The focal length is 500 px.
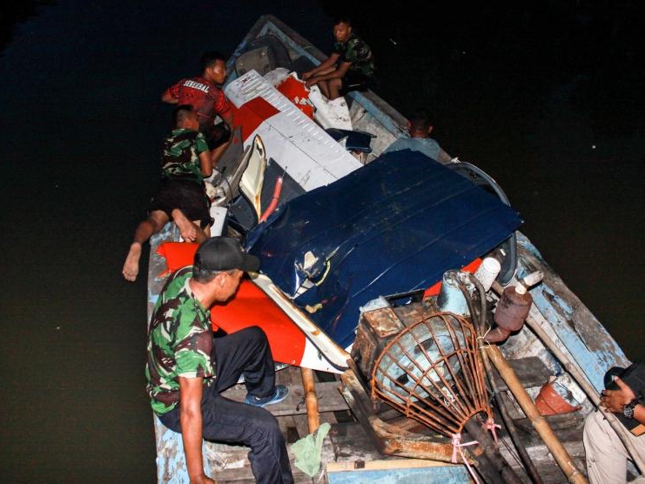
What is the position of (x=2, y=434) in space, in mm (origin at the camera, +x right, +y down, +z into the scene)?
(-2861, 1723, 4362)

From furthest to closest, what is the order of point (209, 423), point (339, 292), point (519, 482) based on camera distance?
1. point (339, 292)
2. point (209, 423)
3. point (519, 482)

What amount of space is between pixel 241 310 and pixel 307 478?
3.89ft

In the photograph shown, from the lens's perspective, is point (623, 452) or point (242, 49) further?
point (242, 49)

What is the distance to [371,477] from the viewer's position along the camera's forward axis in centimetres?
286

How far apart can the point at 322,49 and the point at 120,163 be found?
500 centimetres

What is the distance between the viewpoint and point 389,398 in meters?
2.74

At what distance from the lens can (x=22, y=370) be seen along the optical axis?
189 inches

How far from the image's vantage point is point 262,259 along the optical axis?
3.76 meters

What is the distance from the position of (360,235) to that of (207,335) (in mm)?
1446

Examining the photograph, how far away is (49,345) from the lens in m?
4.99

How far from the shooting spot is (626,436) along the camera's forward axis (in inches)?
113

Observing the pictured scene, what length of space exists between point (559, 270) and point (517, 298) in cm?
327

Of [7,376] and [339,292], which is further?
[7,376]

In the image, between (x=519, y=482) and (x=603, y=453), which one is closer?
(x=519, y=482)

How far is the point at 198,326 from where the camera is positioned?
2582 mm

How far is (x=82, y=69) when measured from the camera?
9803mm

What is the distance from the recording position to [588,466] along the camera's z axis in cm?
308

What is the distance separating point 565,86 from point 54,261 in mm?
9466

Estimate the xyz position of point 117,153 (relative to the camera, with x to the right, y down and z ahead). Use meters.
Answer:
(-3.17, -1.36, 7.59)

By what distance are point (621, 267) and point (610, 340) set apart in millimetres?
2860

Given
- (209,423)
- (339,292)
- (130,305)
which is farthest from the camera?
(130,305)

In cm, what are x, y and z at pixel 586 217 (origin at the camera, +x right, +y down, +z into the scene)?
(354, -33, 675)
